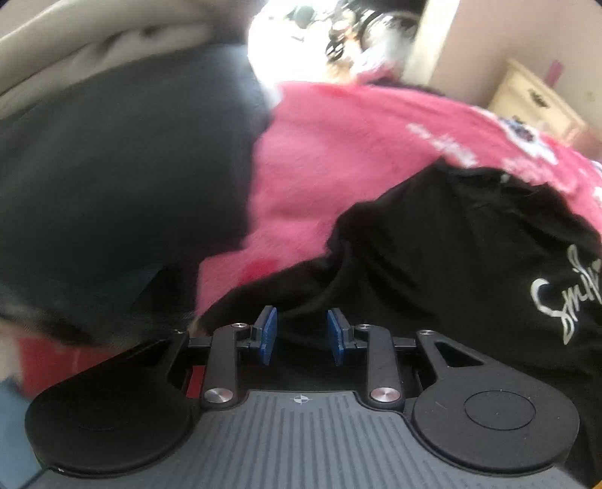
Question: The spot at pixel <448, 51> nearer to the lens than the pink blanket located at <338, 150>? Return a boolean.
Answer: False

Question: In terms of depth, which comes first from the camera: the black shirt located at <432, 263> or the spot at pixel <291, 67>?
Answer: black shirt located at <432, 263>

Question: camera to the spot at pixel <275, 55> distance pls
(Unit: centimeters) Digits only.
Answer: 152.0

Question: Checking: how far is the spot at pixel <497, 324> from my camera right now? (Unit: centimeters) Digits only.
Answer: 19.7

Question: distance from camera to the spot at pixel <424, 183>? (Unit: centimeters) Digits only.
Answer: 26.9

Question: The spot at pixel <497, 324> is how far from the spot at pixel <275, 55>? (Unit: centimeters) Digits only.
Answer: 190.8

Question: Tell me the distance from the viewpoint to the spot at pixel <261, 203>. (Unit: centimeters) Digits only.
Answer: 22.9

